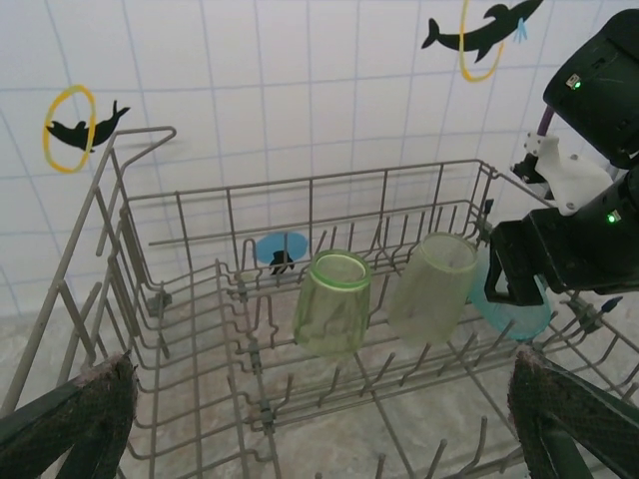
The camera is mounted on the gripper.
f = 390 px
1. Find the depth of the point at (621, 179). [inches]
9.8 in
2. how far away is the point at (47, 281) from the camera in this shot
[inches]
21.2 in
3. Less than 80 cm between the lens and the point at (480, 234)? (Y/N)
Y
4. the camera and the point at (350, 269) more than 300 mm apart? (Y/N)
Y
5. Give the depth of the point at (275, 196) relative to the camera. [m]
0.569 m
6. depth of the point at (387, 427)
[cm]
39.6 cm
